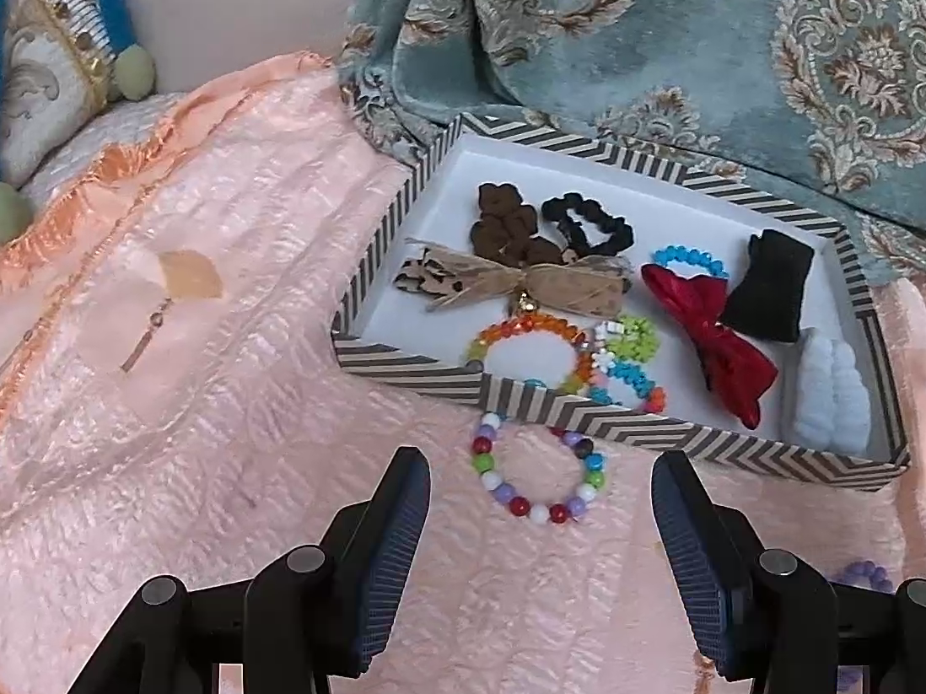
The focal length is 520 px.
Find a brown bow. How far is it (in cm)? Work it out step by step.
Pixel: (589, 287)
Edge pixels: (398, 274), (623, 290)
Span in pixels = sqrt((623 - 398)**2 + (290 - 274)**2) = 226 px
Real span ~ 13.3 cm
Depth = focal length * real span / span in pixels = 520 * 13.3 / 226 = 30.6 cm
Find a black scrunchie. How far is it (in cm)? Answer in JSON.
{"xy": [556, 212], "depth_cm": 34.5}
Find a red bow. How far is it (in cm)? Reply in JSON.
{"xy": [739, 375], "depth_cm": 28.3}
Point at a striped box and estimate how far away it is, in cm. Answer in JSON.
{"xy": [425, 375], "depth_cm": 24.8}
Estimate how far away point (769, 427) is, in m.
0.285
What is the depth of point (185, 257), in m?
0.306
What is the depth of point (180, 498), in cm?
19.0
